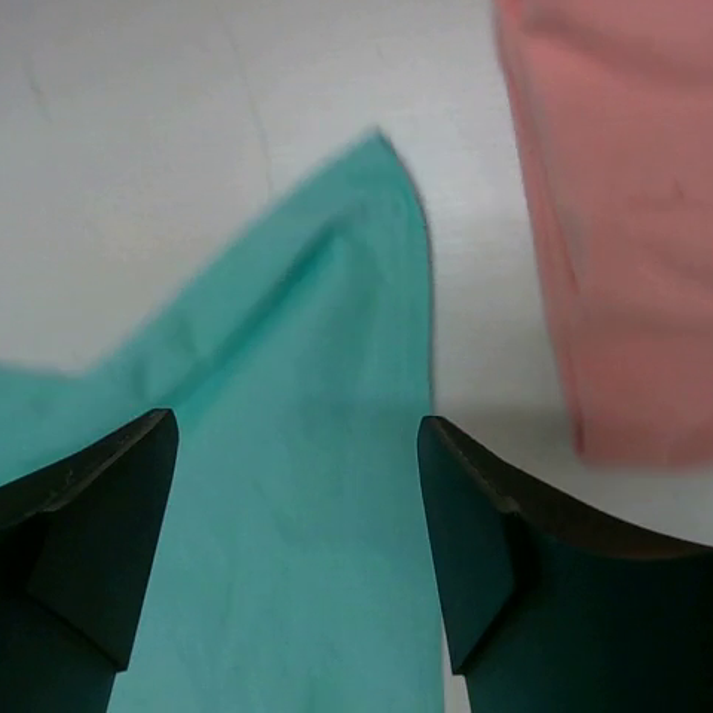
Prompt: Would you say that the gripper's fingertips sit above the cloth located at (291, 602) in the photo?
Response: Yes.

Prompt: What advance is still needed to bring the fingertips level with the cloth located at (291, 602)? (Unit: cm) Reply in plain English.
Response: Depth-wise, along the approach, the cloth located at (291, 602) lies in front of the fingers by 1.5 centimeters.

